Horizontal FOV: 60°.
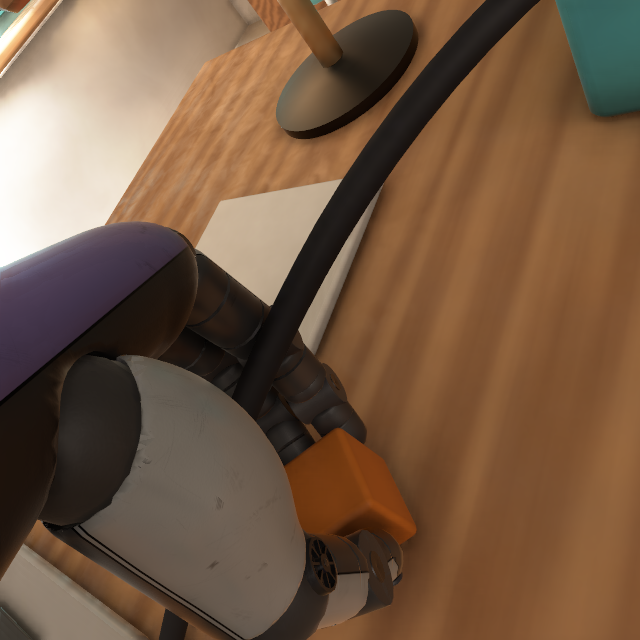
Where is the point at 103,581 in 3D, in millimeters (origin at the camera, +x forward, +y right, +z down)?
(424, -167, 201)

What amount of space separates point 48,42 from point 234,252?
2.55 m

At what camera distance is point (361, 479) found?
262mm

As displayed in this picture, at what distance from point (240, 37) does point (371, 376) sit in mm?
3451

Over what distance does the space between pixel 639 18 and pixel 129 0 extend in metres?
3.07

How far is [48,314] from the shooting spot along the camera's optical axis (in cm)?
12.3

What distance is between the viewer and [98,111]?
266.7 centimetres

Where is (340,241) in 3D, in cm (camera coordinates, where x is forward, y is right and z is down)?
(23.2, 0.9, -3.3)

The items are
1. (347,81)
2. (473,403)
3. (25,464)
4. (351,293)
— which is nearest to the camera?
(25,464)

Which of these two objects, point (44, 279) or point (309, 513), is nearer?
point (44, 279)

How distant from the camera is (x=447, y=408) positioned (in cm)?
33.0

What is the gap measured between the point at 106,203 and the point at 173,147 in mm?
2093

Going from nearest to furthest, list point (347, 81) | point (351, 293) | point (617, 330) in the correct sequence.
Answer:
point (617, 330) → point (351, 293) → point (347, 81)

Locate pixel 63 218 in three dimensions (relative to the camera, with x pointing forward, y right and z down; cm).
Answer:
(255.7, -119.2, -47.2)

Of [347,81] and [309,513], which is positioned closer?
[309,513]

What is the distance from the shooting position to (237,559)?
0.14 meters

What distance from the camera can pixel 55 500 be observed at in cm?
11.6

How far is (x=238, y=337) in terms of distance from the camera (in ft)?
0.81

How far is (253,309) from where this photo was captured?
0.815 ft

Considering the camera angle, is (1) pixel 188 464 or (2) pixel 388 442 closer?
(1) pixel 188 464

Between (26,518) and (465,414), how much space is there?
10.28 inches

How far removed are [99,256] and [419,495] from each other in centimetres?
22.9

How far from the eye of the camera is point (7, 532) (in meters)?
0.10
